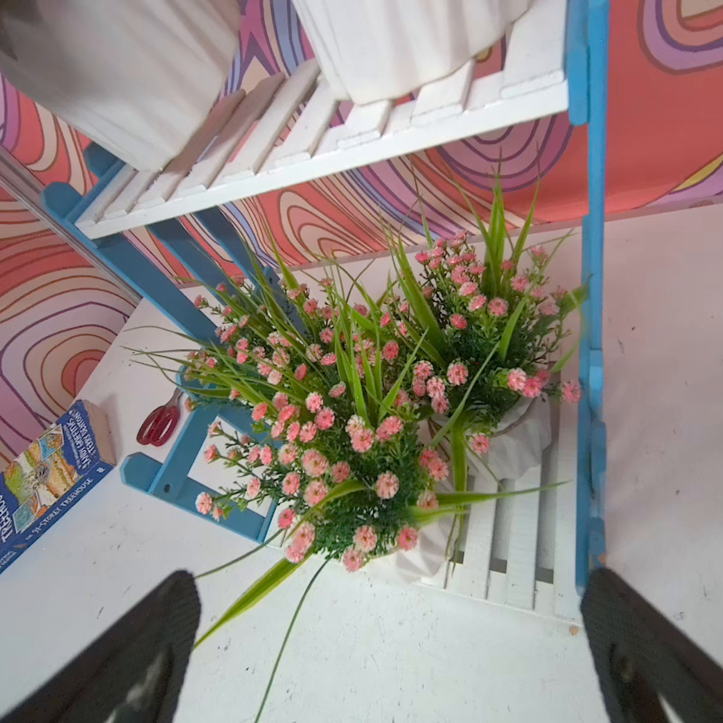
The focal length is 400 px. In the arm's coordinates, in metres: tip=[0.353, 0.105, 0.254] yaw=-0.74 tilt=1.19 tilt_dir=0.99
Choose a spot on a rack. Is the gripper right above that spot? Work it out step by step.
Rack: at (593, 262)
Spot straight below the gripper: (523, 680)
Offset right in the image ≈ 0.078 m
Offset up in the image ≈ 0.121 m
Image right, in the arm's axes = (cos(yaw), sin(yaw)) = (cos(-0.74), sin(-0.74)) = (0.738, -0.674)
Image up, in the arm's axes = (-sin(yaw), cos(yaw)) = (0.674, 0.738)
Move = offset right * image right + offset up * image up = 0.078 * (0.738, -0.674) + 0.121 * (0.674, 0.738) = (0.139, 0.037) m
Target = tip + move = (0.353, 0.105) + (0.139, 0.037) = (0.492, 0.142) m
Length of the move = sqrt(0.139^2 + 0.037^2) = 0.144 m
Lined up (within 0.02 m)? 0.144 >= 0.02, so no
